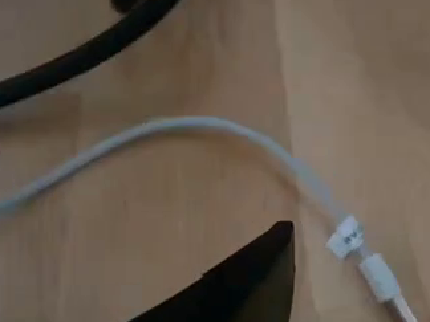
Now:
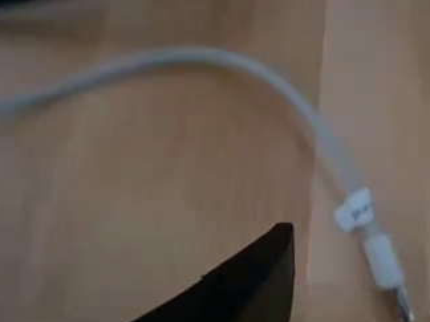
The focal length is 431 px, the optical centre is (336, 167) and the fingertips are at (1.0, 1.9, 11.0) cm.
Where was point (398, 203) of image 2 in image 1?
[382, 222]
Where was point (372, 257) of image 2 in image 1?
[369, 275]
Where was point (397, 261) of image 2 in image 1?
[392, 274]
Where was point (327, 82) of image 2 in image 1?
[294, 126]
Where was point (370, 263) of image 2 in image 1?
[368, 281]
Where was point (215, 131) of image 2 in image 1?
[202, 190]
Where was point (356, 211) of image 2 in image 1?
[347, 237]
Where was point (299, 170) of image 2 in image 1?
[288, 210]
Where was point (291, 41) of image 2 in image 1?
[253, 94]
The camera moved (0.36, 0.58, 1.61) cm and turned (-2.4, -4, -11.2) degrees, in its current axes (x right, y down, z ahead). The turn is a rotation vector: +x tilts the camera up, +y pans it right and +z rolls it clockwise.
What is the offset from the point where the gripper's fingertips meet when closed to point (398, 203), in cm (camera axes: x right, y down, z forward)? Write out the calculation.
In image 1: (382, 222)
Lens distortion: small, but the point shifts too little to triangulate reliably
Depth by eye ≈ 15.8 cm
Right of the camera = (x − centre x) × depth ÷ focal length = (398 − 336) × 15.8 ÷ 431 = 2.3 cm
Down from the camera = (y − centre y) × depth ÷ focal length = (203 − 167) × 15.8 ÷ 431 = 1.3 cm
Offset = (right, down, depth) − fingertips = (2.3, 1.3, 15.8) − (1.0, 1.9, 11.0) = (1.3, -0.6, 4.8) cm
Between the fingers? no
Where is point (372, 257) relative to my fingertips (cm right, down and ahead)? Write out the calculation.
In image 1: (369, 275)
Lens distortion: small
Without the rotation = (369, 275) rotated by (2.4, 4, 11.2) degrees = (379, 264)
Shift in x = 379 − 372 = 7 px, too small to triangulate
Depth by eye ≈ 14.7 cm
Right of the camera = (x − centre x) × depth ÷ focal length = (372 − 336) × 14.7 ÷ 431 = 1.2 cm
Down from the camera = (y − centre y) × depth ÷ focal length = (257 − 167) × 14.7 ÷ 431 = 3.1 cm
Offset = (right, down, depth) − fingertips = (1.2, 3.1, 14.7) − (1.0, 1.9, 11.0) = (0.2, 1.2, 3.7) cm
Between the fingers? no
